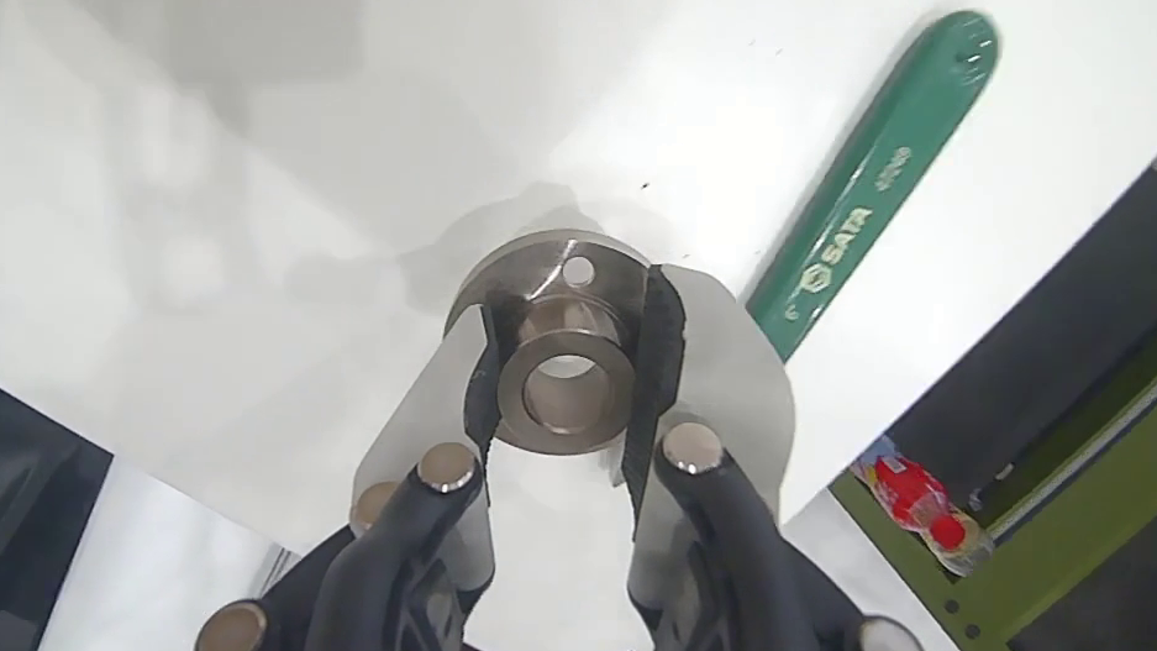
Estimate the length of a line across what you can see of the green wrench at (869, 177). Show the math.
Physical span: about 2.1 cm
Opposite edges: (836, 153), (904, 202)
Span in the image = sqrt((904 - 836)^2 + (202 - 153)^2) = 84 px
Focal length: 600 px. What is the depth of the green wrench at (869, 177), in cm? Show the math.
Distance from the camera = focal length * physical span / span in the image = 600 * 2.1 / 84 = 15.0 cm
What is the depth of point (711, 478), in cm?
8.0
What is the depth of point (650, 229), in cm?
15.8
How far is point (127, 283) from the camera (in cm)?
15.3
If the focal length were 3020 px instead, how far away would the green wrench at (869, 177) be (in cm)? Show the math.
Distance from the camera = focal length * physical span / span in the image = 3020 * 2.1 / 84 = 75.5 cm
